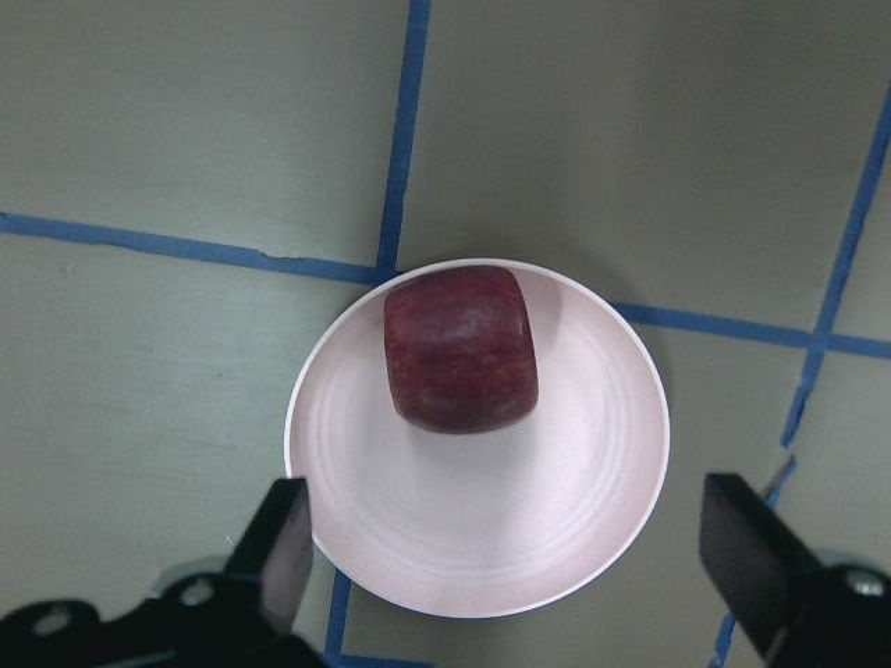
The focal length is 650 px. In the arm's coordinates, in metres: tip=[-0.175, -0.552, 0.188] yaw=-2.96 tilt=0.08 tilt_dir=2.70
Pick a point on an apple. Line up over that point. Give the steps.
Apple: at (460, 348)
Spot straight below the gripper: (473, 360)
Error right in the picture ≈ -0.005 m
Error up in the picture ≈ 0.005 m
Picture right, in the arm's axes = (cos(yaw), sin(yaw)) = (cos(-2.96), sin(-2.96)) = (-0.984, -0.181)
Picture up, in the arm's axes = (-sin(yaw), cos(yaw)) = (0.181, -0.984)
Move = error right × picture right + error up × picture up = -0.005 × (-0.984, -0.181) + 0.005 × (0.181, -0.984) = (0.006, -0.004) m
Target = tip + move = (-0.175, -0.552) + (0.006, -0.004) = (-0.169, -0.556) m
Length of the move = √(0.006² + (-0.004)²) = 0.007 m
Lined up before the move (within 0.02 m)? 0.007 < 0.02, so yes
